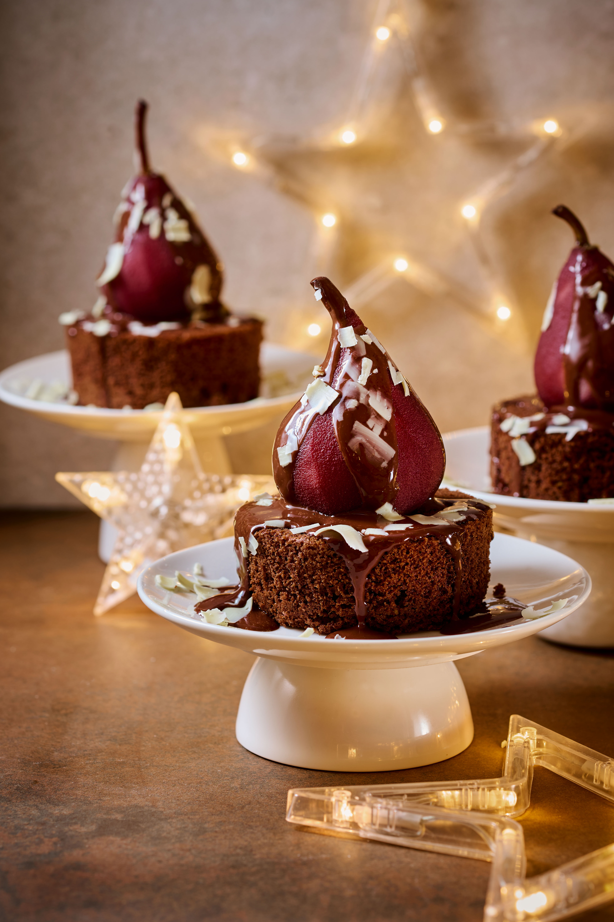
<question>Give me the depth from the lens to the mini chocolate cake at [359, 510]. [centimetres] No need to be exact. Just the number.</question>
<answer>53</answer>
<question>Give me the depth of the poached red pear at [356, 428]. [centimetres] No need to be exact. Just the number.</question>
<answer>52</answer>
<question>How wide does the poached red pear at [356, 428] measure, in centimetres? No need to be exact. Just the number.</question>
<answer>5</answer>
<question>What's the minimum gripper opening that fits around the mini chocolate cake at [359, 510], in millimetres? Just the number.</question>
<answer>87</answer>
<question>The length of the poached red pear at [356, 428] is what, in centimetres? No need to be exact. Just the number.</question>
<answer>8</answer>
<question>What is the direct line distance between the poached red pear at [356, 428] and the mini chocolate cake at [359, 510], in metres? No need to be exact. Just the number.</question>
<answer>0.03</answer>
